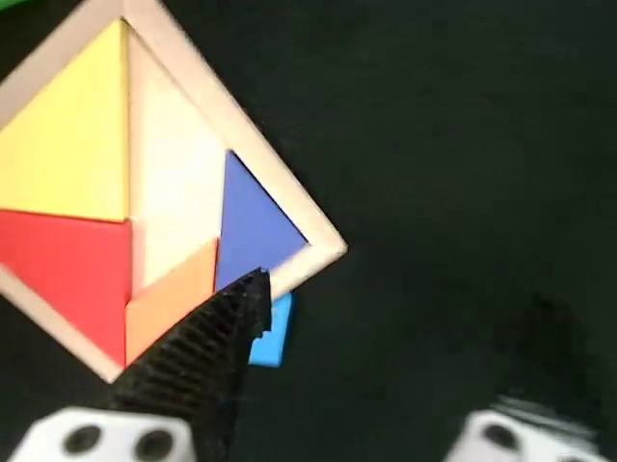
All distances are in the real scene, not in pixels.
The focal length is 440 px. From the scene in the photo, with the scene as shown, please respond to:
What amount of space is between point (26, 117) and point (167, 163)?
0.051m

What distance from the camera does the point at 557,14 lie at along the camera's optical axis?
163 mm

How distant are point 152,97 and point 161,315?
90 millimetres

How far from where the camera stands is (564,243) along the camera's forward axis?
0.195 meters

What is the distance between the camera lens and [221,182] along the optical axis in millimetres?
172

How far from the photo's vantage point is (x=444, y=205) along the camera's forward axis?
185 mm

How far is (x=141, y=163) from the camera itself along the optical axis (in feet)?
0.553

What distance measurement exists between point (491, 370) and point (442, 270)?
0.203 ft

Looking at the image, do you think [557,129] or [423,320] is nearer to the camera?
[557,129]

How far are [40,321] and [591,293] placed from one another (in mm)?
245

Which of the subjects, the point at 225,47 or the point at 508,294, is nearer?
the point at 225,47

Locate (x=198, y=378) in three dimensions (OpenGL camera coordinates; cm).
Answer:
(-2.1, -3.1, -8.8)

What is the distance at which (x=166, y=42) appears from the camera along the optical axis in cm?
15.5

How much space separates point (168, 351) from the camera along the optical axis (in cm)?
9.4

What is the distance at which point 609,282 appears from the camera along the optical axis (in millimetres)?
204

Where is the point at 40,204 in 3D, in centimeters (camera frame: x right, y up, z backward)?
(-10.0, 0.8, -16.7)

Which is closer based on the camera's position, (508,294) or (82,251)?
(82,251)

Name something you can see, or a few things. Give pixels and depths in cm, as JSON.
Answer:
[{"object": "tray", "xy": [318, 252], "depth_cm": 18.1}]
